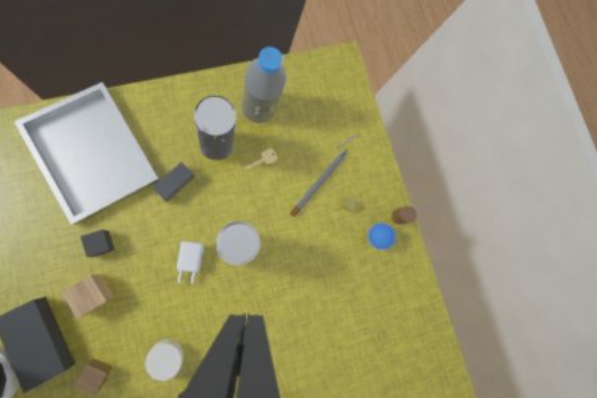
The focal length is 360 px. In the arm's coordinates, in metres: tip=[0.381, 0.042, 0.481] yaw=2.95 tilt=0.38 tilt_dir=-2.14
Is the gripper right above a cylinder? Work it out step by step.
Cylinder: pixel (164, 360)
Spot straight below the gripper: (227, 274)
Error right in the picture ≈ -0.080 m
Error up in the picture ≈ -0.116 m
Picture right, in the arm's axes = (cos(yaw), sin(yaw)) = (cos(2.95), sin(2.95)) = (-0.982, 0.190)
Picture up, in the arm's axes = (-sin(yaw), cos(yaw)) = (-0.190, -0.982)
Move = error right · picture right + error up · picture up = -0.080 · (-0.982, 0.190) + (-0.116) · (-0.190, -0.982) = (0.101, 0.099) m
New position = tip + move = (0.381, 0.042) + (0.101, 0.099) = (0.482, 0.141) m
Distance to move = √(0.101² + 0.099²) = 0.141 m
Lined up (within 0.02 m)? 0.141 ≥ 0.02, so no
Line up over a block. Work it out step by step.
Block: pixel (173, 181)
Spot straight below the gripper: (227, 274)
Error right in the picture ≈ -0.087 m
Error up in the picture ≈ 0.134 m
Picture right, in the arm's axes = (cos(yaw), sin(yaw)) = (cos(2.95), sin(2.95)) = (-0.982, 0.190)
Picture up, in the arm's axes = (-sin(yaw), cos(yaw)) = (-0.190, -0.982)
Move = error right · picture right + error up · picture up = -0.087 · (-0.982, 0.190) + 0.134 · (-0.190, -0.982) = (0.060, -0.148) m
New position = tip + move = (0.381, 0.042) + (0.060, -0.148) = (0.441, -0.106) m
Distance to move = √(0.060² + (-0.148)²) = 0.160 m
Lined up already (within 0.02 m)? 0.160 ≥ 0.02, so no
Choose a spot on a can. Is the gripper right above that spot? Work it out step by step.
Can: pixel (238, 242)
Spot straight below the gripper: (227, 274)
Error right in the picture ≈ 0.009 m
Error up in the picture ≈ 0.043 m
Picture right, in the arm's axes = (cos(yaw), sin(yaw)) = (cos(2.95), sin(2.95)) = (-0.982, 0.190)
Picture up, in the arm's axes = (-sin(yaw), cos(yaw)) = (-0.190, -0.982)
Move = error right · picture right + error up · picture up = 0.009 · (-0.982, 0.190) + 0.043 · (-0.190, -0.982) = (-0.017, -0.041) m
New position = tip + move = (0.381, 0.042) + (-0.017, -0.041) = (0.364, 0.001) m
Distance to move = √((-0.017)² + (-0.041)²) = 0.044 m
Lined up (within 0.02 m)? 0.044 ≥ 0.02, so no
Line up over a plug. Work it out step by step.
Plug: pixel (189, 258)
Spot straight below the gripper: (227, 274)
Error right in the picture ≈ -0.056 m
Error up in the picture ≈ 0.022 m
Picture right, in the arm's axes = (cos(yaw), sin(yaw)) = (cos(2.95), sin(2.95)) = (-0.982, 0.190)
Picture up, in the arm's axes = (-sin(yaw), cos(yaw)) = (-0.190, -0.982)
Move = error right · picture right + error up · picture up = -0.056 · (-0.982, 0.190) + 0.022 · (-0.190, -0.982) = (0.051, -0.032) m
New position = tip + move = (0.381, 0.042) + (0.051, -0.032) = (0.432, 0.010) m
Distance to move = √(0.051² + (-0.032)²) = 0.060 m
Lined up already (within 0.02 m)? 0.060 ≥ 0.02, so no
